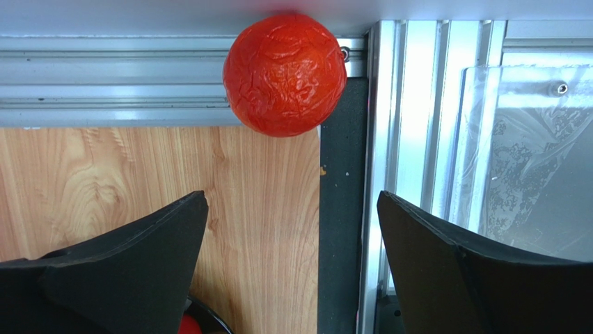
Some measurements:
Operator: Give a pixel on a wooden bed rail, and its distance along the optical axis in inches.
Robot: not found
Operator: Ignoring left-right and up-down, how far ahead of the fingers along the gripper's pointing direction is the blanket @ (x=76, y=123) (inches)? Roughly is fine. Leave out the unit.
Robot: not in the image
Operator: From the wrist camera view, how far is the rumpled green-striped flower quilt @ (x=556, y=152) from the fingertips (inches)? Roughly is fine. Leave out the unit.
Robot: not found
